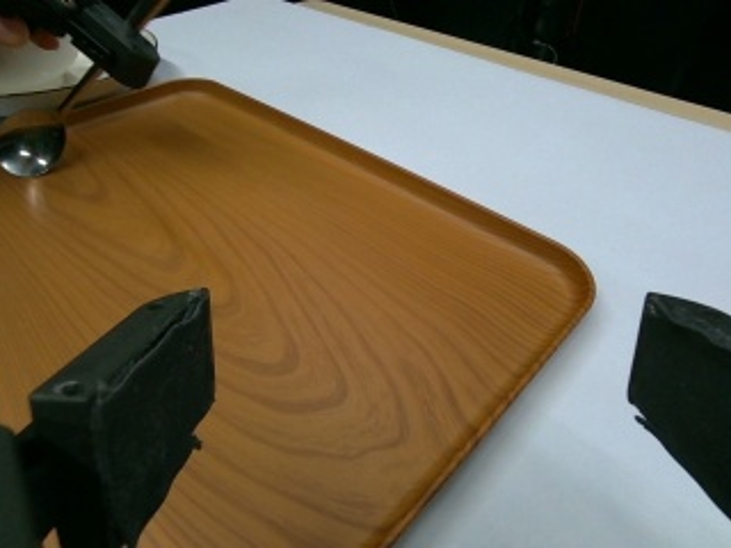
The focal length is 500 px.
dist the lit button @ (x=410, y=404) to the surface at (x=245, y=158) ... Not in frame.
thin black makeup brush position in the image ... Not in frame.
distance from camera to the tray @ (x=288, y=284) ... 25.3 cm.
